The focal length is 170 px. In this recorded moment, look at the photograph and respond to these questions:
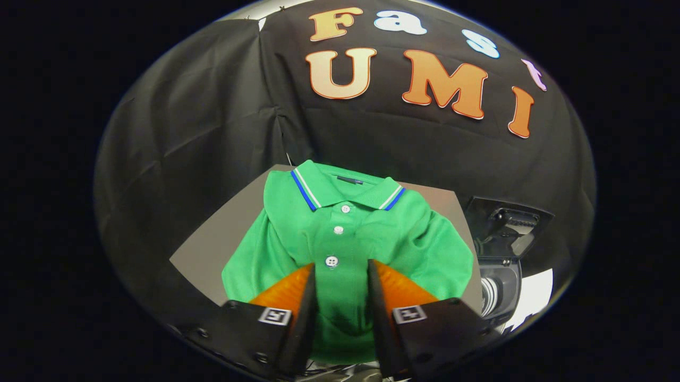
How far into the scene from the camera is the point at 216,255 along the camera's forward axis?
17.0cm

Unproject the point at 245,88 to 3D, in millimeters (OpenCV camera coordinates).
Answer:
(-490, -625, 587)

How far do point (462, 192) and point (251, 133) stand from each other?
47.44 inches

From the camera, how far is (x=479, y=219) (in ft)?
1.016

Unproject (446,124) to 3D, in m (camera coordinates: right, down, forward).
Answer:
(0.466, -0.383, 0.624)

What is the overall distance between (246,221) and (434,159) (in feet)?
2.767

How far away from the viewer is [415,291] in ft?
0.296

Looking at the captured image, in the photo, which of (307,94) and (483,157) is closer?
(483,157)

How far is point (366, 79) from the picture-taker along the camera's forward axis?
60.5 centimetres

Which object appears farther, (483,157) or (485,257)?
(483,157)

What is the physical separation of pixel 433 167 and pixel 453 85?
1.636 ft

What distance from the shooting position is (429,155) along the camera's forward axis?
761 millimetres

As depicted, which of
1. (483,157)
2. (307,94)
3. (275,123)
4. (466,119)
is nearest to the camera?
(466,119)

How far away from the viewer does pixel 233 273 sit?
13.2 centimetres

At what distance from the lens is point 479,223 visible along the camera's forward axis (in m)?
0.315

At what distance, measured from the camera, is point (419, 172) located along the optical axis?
2.768 ft

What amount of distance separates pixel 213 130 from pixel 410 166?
99.1cm
